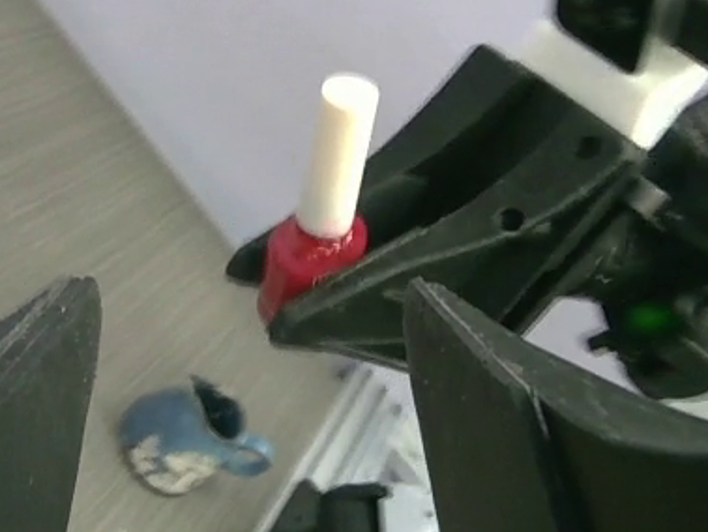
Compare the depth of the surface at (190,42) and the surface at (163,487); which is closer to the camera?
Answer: surface at (163,487)
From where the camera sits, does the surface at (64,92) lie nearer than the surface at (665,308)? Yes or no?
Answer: no
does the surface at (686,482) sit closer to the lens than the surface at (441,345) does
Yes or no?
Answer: yes
